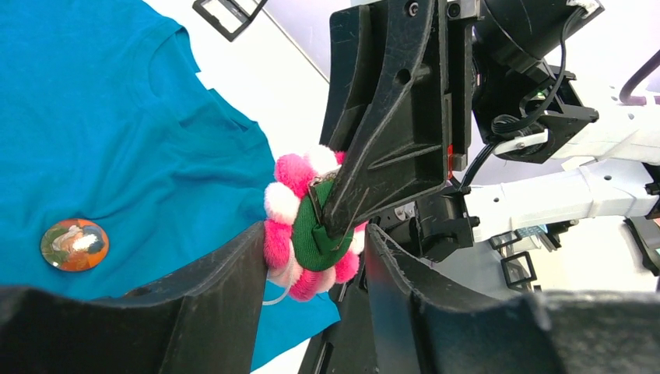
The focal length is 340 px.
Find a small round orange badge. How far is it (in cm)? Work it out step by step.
Pixel: (74, 241)
Edges: (75, 219), (75, 271)
Span in pixels = 271 - 219 = 52 px
True span: about 4.2 cm
Depth = focal length * true span / span in pixels = 340 * 4.2 / 52 = 27.5 cm
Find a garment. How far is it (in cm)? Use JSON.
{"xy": [134, 155], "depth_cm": 32.2}
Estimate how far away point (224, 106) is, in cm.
43.1
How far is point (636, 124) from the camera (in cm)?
27.9
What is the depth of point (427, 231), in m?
0.441
